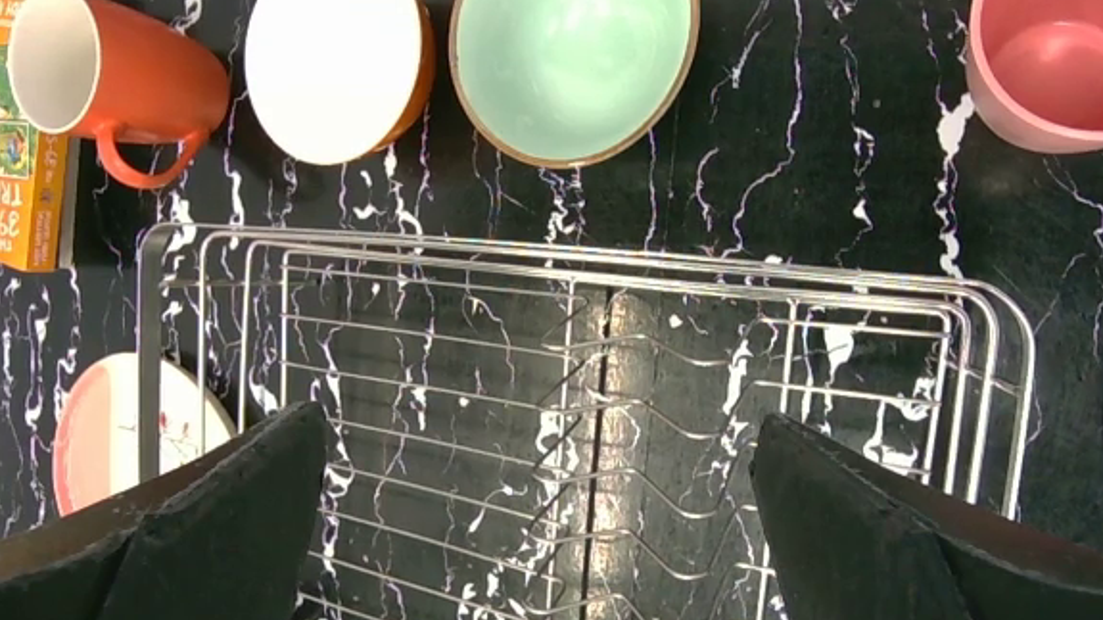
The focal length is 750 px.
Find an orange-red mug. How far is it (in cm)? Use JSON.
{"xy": [100, 71], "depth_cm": 40.6}
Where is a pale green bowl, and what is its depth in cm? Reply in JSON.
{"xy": [574, 33], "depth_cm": 37.0}
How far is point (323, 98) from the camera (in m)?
0.435
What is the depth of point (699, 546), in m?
0.394
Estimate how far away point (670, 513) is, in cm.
39.9
